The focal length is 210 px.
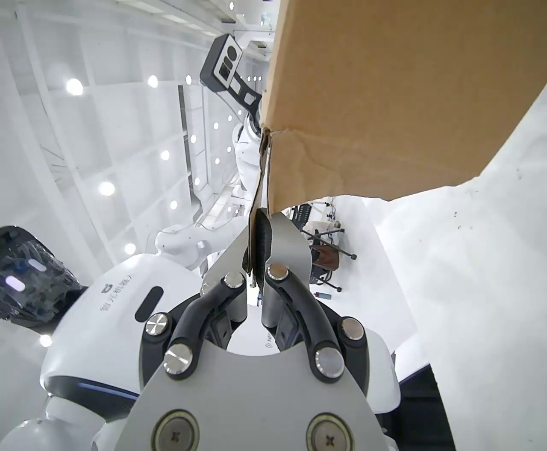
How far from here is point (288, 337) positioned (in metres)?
0.078

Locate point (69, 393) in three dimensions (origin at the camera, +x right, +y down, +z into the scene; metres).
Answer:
(-0.278, 0.255, 0.291)

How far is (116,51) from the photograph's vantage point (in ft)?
9.874

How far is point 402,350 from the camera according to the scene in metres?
0.766

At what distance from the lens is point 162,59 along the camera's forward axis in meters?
3.648

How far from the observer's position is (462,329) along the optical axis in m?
0.226

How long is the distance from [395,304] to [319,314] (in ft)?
5.924

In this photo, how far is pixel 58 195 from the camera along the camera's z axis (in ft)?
8.467

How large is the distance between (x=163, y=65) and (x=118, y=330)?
4.814 m

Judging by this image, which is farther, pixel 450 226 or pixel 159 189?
pixel 159 189

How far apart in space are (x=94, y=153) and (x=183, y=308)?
13.021 ft

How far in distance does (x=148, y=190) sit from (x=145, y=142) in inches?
34.45

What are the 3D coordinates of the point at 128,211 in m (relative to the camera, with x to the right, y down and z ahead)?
(-2.259, -0.205, 3.659)

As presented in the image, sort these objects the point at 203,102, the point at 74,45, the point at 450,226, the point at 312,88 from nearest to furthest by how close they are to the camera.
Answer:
the point at 312,88 → the point at 450,226 → the point at 74,45 → the point at 203,102

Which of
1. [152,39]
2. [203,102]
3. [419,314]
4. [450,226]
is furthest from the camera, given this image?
[203,102]

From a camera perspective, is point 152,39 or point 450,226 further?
point 152,39

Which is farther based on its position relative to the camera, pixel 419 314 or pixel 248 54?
pixel 248 54

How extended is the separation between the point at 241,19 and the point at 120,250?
556.1 centimetres

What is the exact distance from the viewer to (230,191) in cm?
585.6

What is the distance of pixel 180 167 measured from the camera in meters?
4.460

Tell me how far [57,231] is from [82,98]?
1.868m

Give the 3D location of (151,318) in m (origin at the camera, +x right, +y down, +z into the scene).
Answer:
(-0.038, 0.035, 0.075)

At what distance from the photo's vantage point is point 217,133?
528.0 cm
